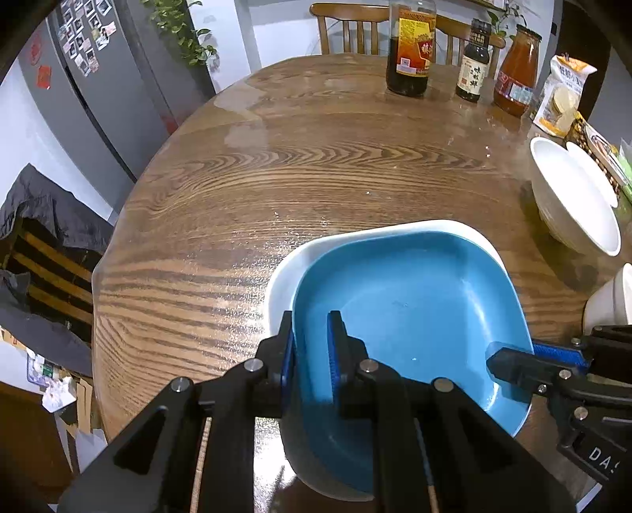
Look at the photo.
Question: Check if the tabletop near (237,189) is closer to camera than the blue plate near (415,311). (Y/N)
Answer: N

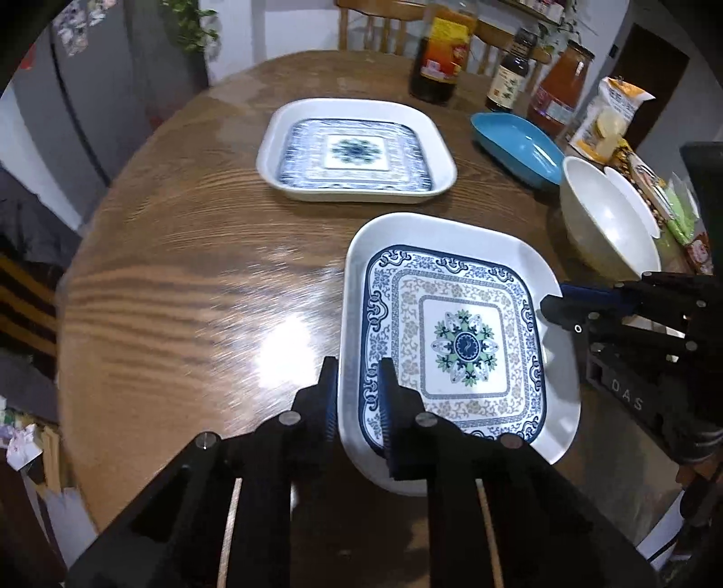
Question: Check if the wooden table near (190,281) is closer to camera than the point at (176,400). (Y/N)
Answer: N

